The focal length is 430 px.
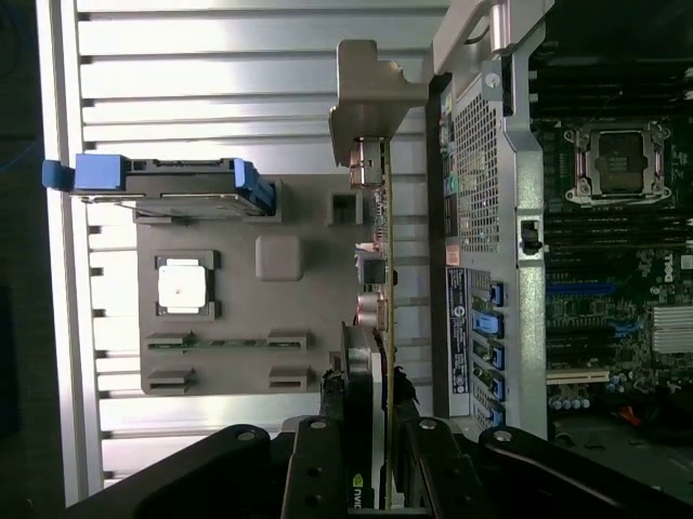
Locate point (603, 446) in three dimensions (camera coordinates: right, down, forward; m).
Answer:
(0.214, 0.151, 0.349)

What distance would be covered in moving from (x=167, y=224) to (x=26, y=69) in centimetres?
144.3

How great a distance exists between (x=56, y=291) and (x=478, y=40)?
42.3 centimetres

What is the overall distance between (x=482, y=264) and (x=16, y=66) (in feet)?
5.62

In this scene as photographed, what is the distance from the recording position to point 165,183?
0.25 metres

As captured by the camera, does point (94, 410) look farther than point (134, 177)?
Yes

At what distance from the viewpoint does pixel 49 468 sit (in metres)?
1.37

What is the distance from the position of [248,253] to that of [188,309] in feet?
0.24

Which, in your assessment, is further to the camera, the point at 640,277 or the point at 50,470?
the point at 50,470

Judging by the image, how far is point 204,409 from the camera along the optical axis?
1.349 feet

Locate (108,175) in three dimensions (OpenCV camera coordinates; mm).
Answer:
(-137, -52, 245)

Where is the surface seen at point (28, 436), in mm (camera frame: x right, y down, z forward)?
(-1029, 560, 1369)

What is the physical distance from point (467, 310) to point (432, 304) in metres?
0.03

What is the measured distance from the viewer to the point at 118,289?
407mm

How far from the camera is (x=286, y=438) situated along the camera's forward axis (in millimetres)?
107

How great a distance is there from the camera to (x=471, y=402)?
0.40 metres

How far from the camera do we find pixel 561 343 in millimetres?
401

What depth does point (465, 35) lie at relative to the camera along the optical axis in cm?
28.5

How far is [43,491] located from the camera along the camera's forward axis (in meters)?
1.37

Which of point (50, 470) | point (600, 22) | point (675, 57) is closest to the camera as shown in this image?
point (600, 22)

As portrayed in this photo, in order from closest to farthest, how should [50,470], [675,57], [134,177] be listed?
[134,177] → [675,57] → [50,470]

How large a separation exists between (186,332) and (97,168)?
0.20 m

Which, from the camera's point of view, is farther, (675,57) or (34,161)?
(34,161)
